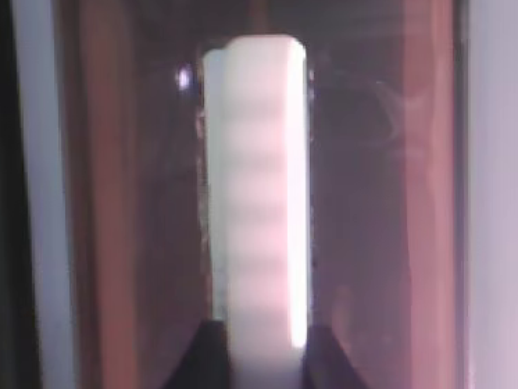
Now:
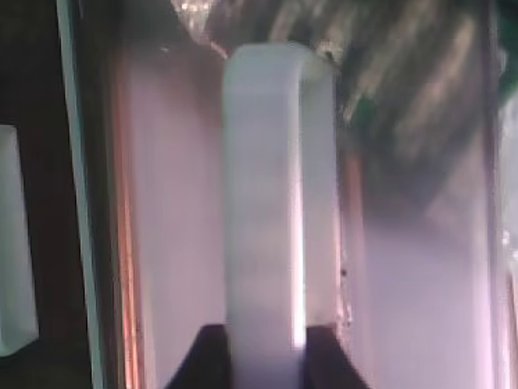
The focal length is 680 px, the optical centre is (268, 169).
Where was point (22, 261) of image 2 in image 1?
out of view
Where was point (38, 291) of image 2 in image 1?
out of view
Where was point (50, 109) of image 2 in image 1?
out of view
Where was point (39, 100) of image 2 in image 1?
out of view
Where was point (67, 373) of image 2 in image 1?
out of view
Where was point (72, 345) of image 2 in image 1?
out of view
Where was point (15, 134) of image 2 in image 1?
out of view
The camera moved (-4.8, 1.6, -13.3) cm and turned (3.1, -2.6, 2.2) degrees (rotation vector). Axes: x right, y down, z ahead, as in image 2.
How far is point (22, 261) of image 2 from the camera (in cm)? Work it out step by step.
Match in image 1: out of view, so can't triangulate
Depth by eye ≈ 32.8 cm
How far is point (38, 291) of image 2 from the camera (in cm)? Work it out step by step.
Match in image 1: out of view, so can't triangulate
Depth by eye ≈ 32.8 cm
